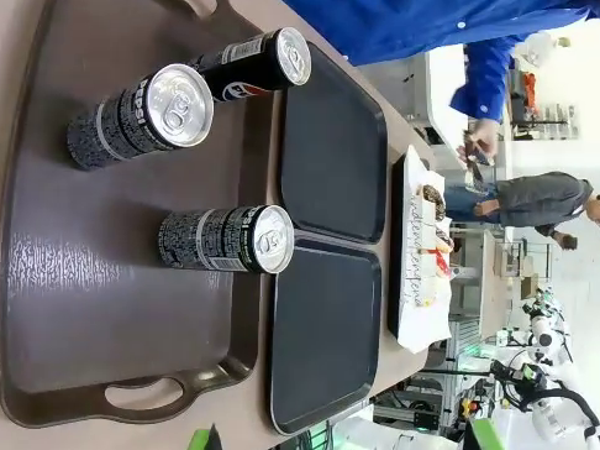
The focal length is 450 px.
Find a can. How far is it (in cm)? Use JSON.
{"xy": [251, 237], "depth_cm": 31.3}
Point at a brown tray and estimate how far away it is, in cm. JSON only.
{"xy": [95, 318], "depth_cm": 32.5}
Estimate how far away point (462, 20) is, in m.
0.636
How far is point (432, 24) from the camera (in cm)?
64.5
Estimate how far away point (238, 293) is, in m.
0.475
